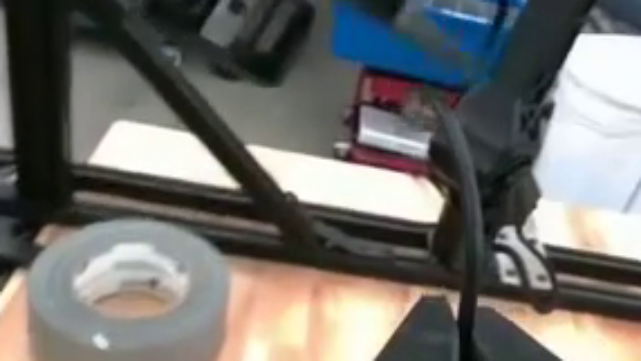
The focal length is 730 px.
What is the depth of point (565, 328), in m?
0.644
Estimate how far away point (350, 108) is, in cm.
251.3
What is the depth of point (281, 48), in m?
0.251
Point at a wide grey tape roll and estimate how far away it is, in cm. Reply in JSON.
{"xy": [131, 357], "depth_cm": 46.2}
